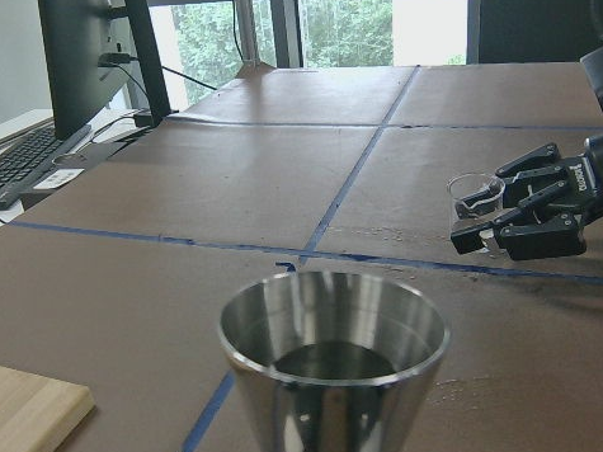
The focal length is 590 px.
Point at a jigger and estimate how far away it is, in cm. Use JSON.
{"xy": [335, 353], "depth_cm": 20.4}
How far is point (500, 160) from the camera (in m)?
0.77
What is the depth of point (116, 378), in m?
0.46
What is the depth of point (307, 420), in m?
0.16
